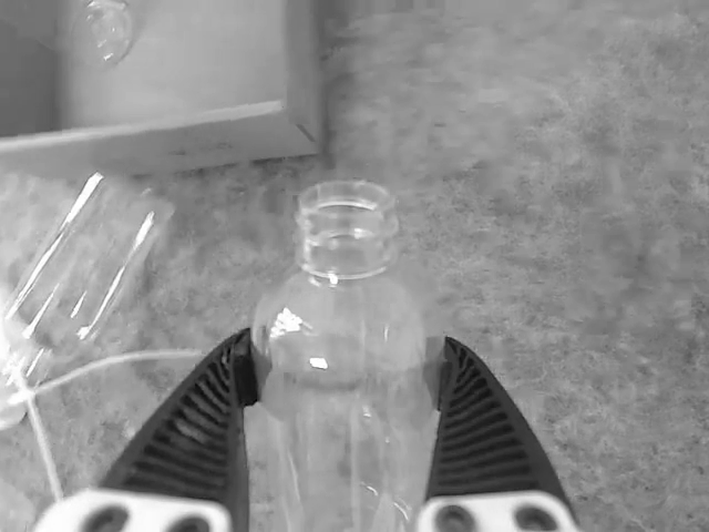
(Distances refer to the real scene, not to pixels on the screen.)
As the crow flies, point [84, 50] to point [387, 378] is 11.1 inches.
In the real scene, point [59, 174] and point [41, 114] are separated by 1.5 inches, point to point.
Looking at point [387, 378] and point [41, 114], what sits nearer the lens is point [387, 378].
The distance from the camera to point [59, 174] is 10.1 inches.
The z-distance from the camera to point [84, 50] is 11.5 inches.
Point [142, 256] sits 10.4 inches from the camera.
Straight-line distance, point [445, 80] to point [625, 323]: 5.5 inches.
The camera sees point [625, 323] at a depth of 8.5 inches.
